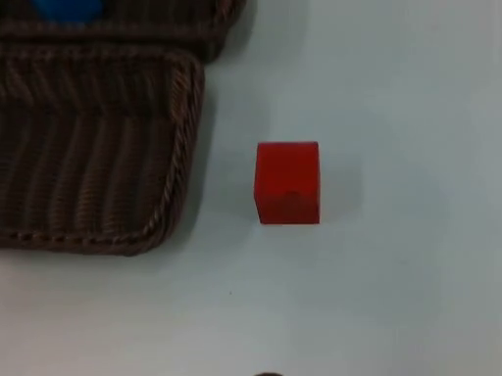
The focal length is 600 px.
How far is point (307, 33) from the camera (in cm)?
59.4
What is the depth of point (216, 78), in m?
0.570
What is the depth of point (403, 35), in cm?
58.7
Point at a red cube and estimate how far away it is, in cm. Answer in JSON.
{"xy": [287, 181], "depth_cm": 45.1}
